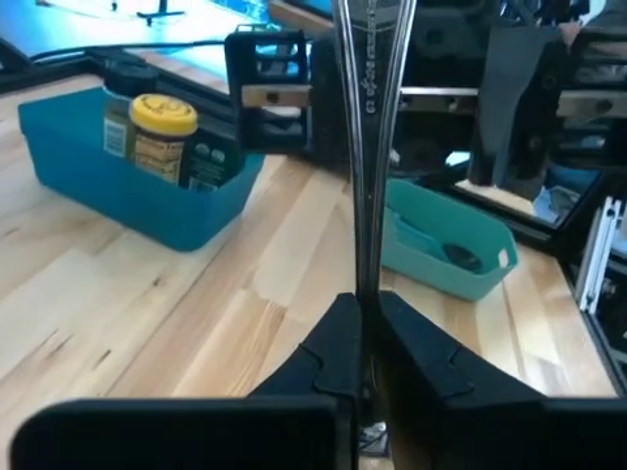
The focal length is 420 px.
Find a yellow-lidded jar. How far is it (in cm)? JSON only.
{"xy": [165, 118], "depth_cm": 31.8}
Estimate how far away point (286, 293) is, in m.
0.37
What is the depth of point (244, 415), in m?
0.04
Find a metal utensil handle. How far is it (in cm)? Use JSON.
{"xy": [374, 21], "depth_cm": 8.8}
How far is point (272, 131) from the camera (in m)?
0.21
